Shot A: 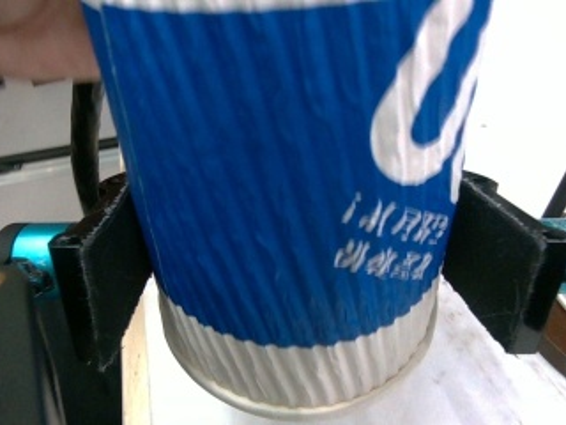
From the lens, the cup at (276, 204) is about 6cm away.
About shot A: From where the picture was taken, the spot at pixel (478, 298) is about 9cm away.
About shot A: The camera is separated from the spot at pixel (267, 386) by 8cm.
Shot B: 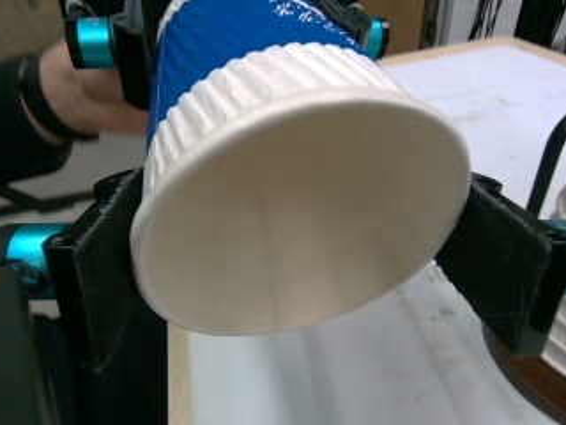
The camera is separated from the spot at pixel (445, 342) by 23cm.
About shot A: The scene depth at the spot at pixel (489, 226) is 9cm.
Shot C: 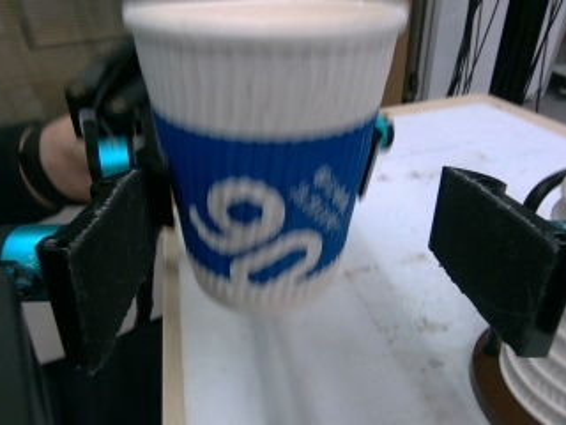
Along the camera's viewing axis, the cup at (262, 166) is 10cm out.
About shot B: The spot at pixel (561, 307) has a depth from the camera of 19cm.
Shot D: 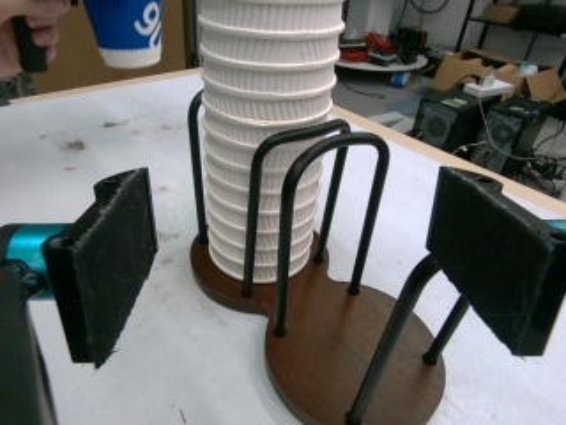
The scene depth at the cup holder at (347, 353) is 23cm.
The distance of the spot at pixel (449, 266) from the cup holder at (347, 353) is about 15cm.
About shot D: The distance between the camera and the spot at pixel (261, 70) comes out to 19cm.
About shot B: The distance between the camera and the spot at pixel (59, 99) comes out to 25cm.
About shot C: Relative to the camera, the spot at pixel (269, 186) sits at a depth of 10cm.
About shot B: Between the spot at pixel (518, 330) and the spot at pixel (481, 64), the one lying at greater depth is the spot at pixel (481, 64).
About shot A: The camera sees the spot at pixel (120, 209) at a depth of 8cm.
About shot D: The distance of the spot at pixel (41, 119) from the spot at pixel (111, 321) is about 51cm.
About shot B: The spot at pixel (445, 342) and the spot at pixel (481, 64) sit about 47cm from each other.
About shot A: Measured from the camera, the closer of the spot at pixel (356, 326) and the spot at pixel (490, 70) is the spot at pixel (356, 326).
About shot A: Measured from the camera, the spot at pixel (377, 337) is 8cm away.
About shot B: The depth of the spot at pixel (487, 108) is 45cm.
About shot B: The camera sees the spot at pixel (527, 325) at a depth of 8cm.
